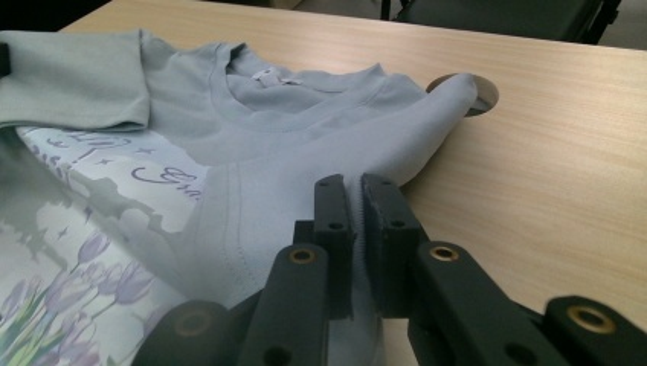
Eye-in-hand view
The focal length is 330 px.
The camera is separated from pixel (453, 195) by 19 centimetres.
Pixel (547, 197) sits 18 centimetres from the camera.
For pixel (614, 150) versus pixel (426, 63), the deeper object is pixel (426, 63).
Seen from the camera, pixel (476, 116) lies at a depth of 22 centimetres.
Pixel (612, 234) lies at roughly 16 centimetres from the camera.
